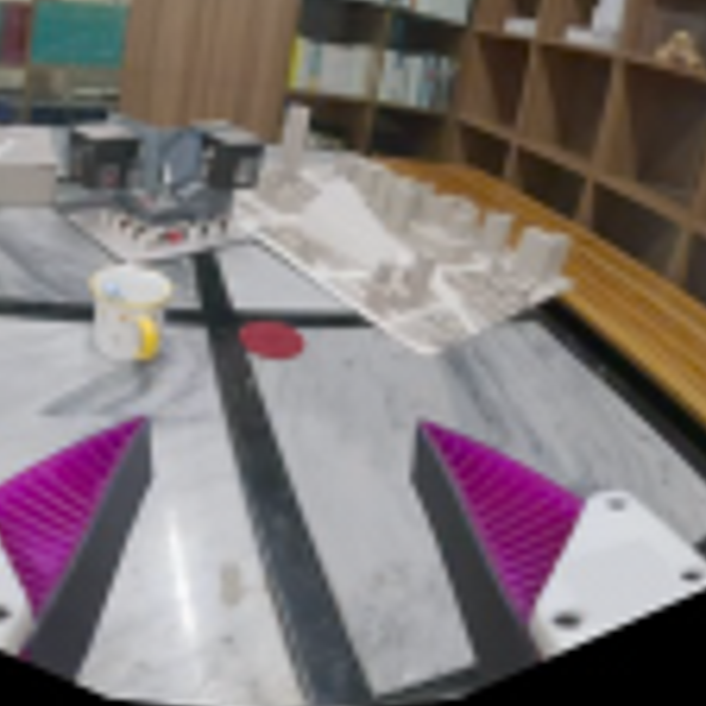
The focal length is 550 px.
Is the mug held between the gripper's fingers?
No, it isn't.
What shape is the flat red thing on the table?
Round, like a disc.
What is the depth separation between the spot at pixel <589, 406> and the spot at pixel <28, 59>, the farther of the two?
~1.072 m.
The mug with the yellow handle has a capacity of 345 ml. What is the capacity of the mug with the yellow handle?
The mug's capacity is 345 ml.
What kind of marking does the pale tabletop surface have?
It has grey, marble-like streaks.
